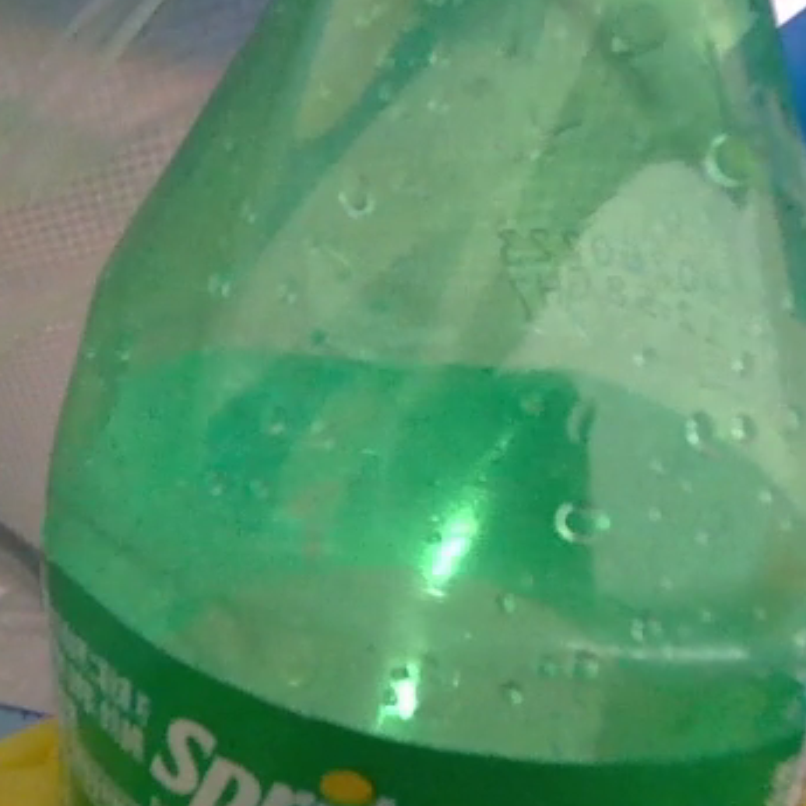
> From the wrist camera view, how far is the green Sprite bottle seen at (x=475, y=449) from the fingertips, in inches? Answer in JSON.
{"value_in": 2.1}
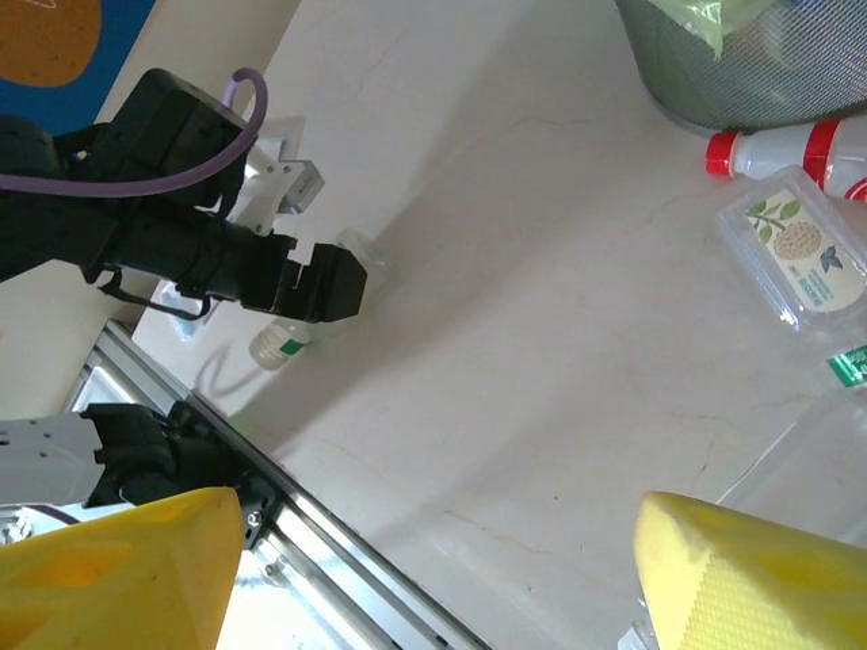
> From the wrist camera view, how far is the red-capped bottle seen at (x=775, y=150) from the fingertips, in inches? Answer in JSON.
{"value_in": 14.8}
